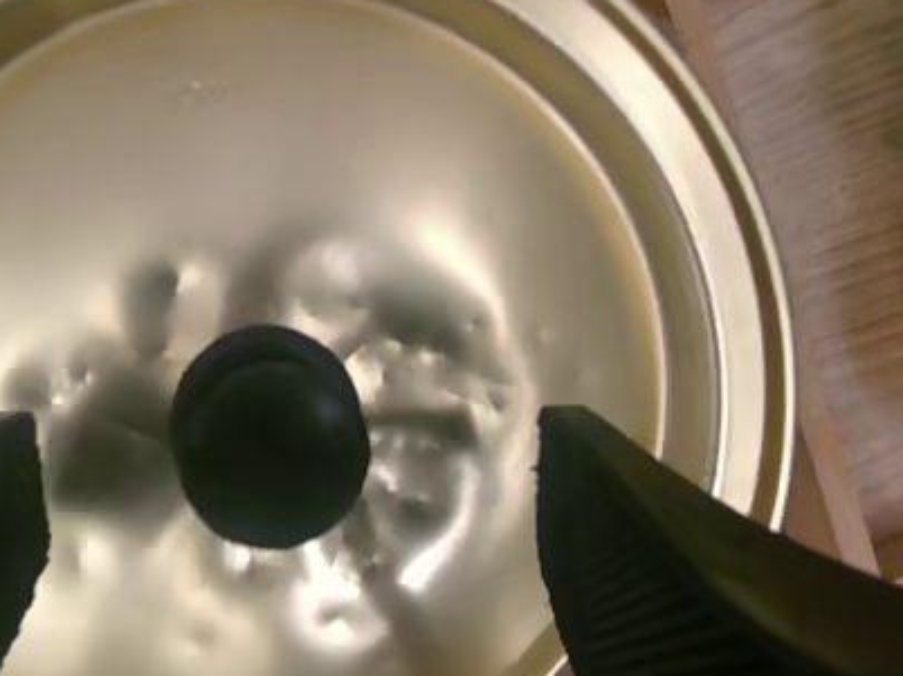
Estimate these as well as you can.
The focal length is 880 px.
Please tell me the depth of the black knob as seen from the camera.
11.4 centimetres
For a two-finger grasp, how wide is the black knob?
2.5 centimetres
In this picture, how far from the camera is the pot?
13.5 centimetres
